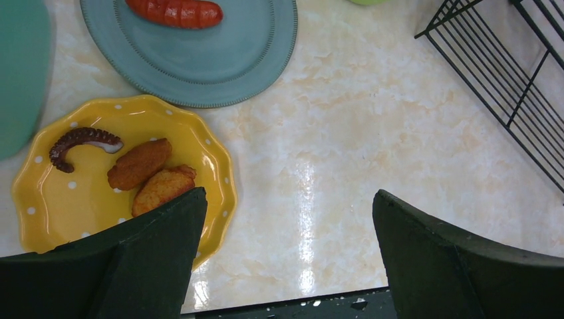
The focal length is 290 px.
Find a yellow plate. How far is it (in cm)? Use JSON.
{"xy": [69, 205], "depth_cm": 27.2}
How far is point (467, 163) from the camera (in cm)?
44.8
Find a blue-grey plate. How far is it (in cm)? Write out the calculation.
Position in the image: (206, 68)
Opposite edges: (103, 54), (291, 54)
Size in pixels = 291 - 103 = 188 px
True size ≈ 19.4 cm
Depth = focal length × true size / size in pixels = 290 × 19.4 / 188 = 29.9 cm
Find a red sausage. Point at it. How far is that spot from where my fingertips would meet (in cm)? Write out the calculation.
Where the fingertips would meet: pixel (286, 197), depth ≈ 14.9 cm
Red sausage: pixel (179, 13), depth ≈ 28.6 cm
Ahead = object depth - fingertip depth = 28.6 - 14.9 = 13.7 cm
Right of the fingertips ≈ -10.8 cm
Down from the fingertips ≈ -16.6 cm
Distance = √(ahead² + right² + down²) = √(13.7² + (-10.8)² + (-16.6)²) = 24.1 cm
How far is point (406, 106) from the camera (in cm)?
41.3
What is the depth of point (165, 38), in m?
0.303
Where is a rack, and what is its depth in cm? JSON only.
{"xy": [504, 86], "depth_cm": 47.7}
